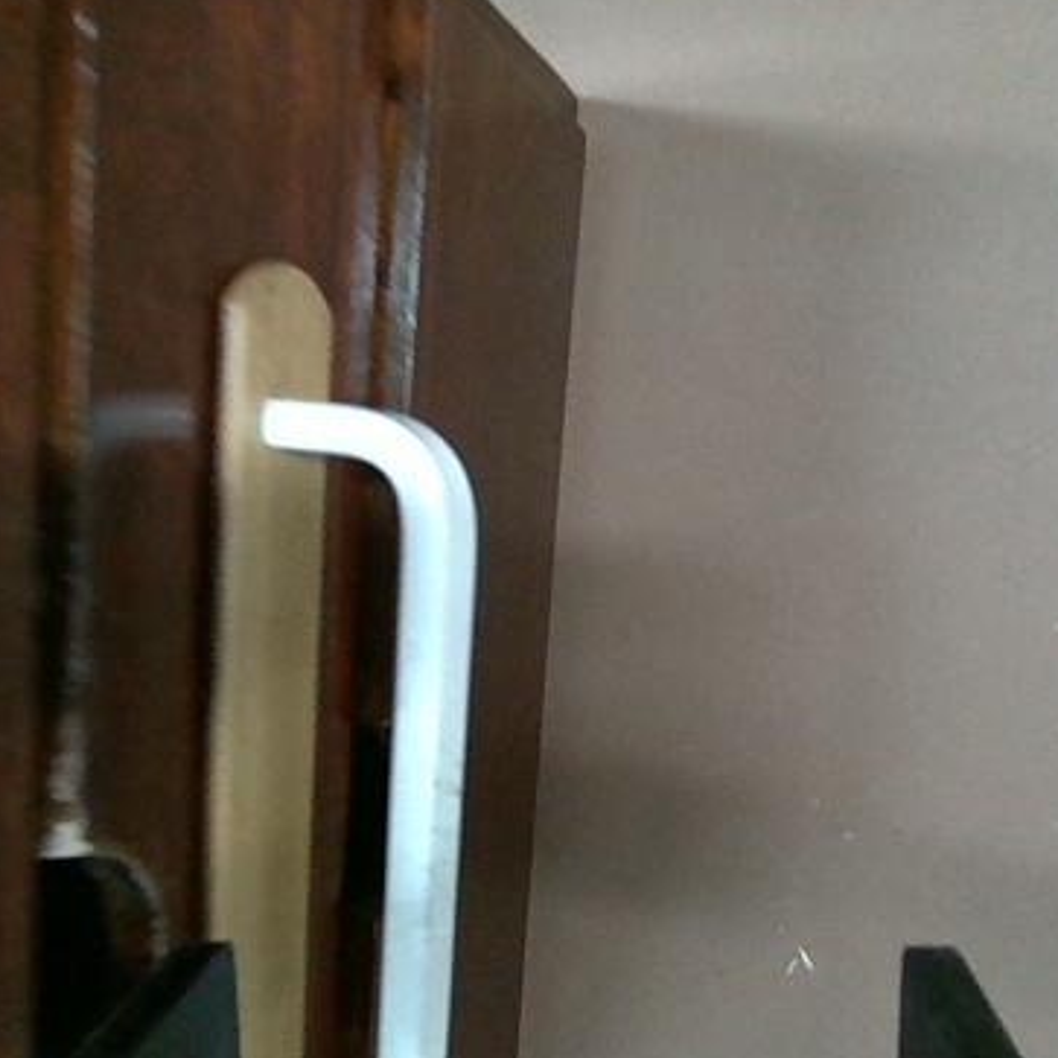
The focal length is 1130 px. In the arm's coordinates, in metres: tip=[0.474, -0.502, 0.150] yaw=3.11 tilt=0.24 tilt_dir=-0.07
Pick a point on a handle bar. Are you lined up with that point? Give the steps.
Handle bar: at (429, 800)
Spot straight below the gripper: (738, 753)
Offset right in the image ≈ -0.023 m
Offset up in the image ≈ 0.028 m (measured in the arm's xy plane; from this camera angle, the point appears below the landing spot)
Image right, in the arm's axes = (cos(yaw), sin(yaw)) = (cos(3.11), sin(3.11)) = (-1.000, 0.032)
Image up, in the arm's axes = (-sin(yaw), cos(yaw)) = (-0.032, -1.000)
Move = offset right * image right + offset up * image up = -0.023 * (-1.000, 0.032) + 0.028 * (-0.032, -1.000) = (0.022, -0.029) m
Target = tip + move = (0.474, -0.502) + (0.022, -0.029) = (0.496, -0.531) m
Distance to move = sqrt(0.022^2 + (-0.029)^2) = 0.036 m
Lined up (within 0.02 m)? 0.036 >= 0.02, so no
